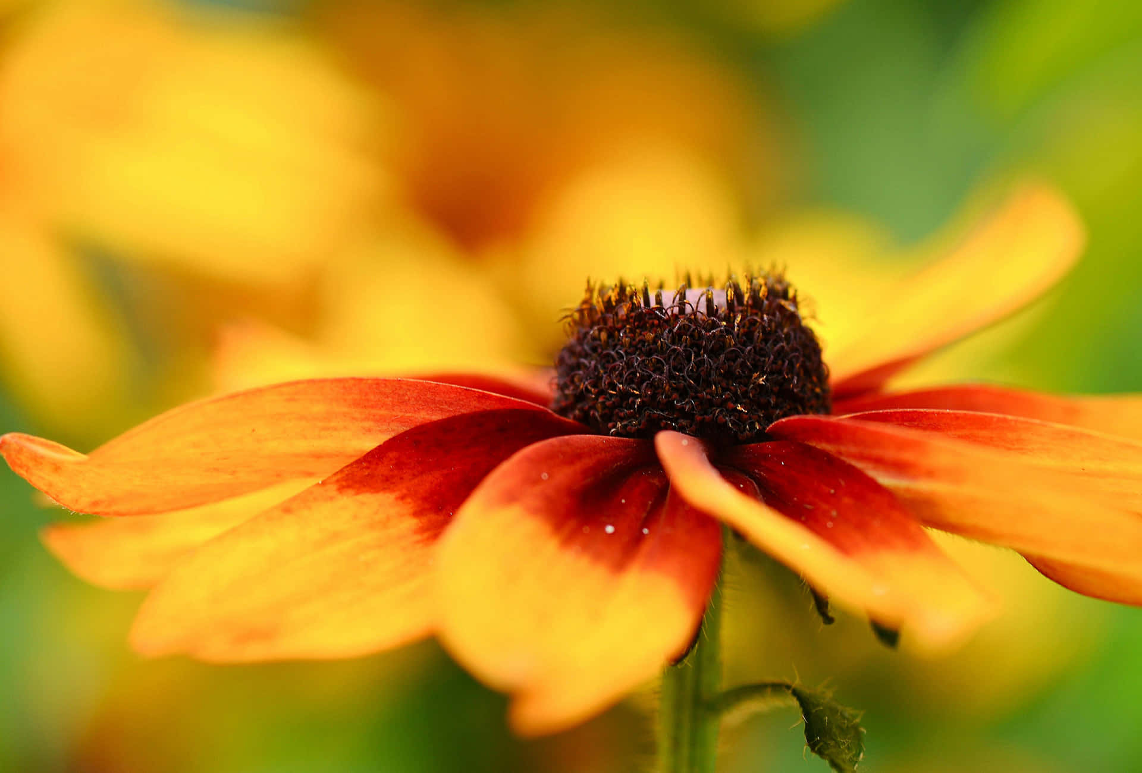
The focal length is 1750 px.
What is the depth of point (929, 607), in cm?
9.6
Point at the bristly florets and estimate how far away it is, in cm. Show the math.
Position in the image: (691, 361)
Edge pixels: (557, 363), (819, 357)
Apparent span = sqrt((819 - 557)**2 + (363 - 357)**2) = 262 px
Actual span ~ 2.0 cm
Depth = focal length * actual span / apparent span = 1750 * 2.0 / 262 = 13.4 cm
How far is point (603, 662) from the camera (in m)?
0.093
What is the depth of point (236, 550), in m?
0.107
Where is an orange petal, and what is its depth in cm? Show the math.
Position in the image: (337, 550)
Edge pixels: (145, 653), (557, 417)
Apparent span = sqrt((557 - 145)**2 + (653 - 417)**2) = 475 px
Actual span ~ 2.9 cm
Depth = focal length * actual span / apparent span = 1750 * 2.9 / 475 = 10.7 cm
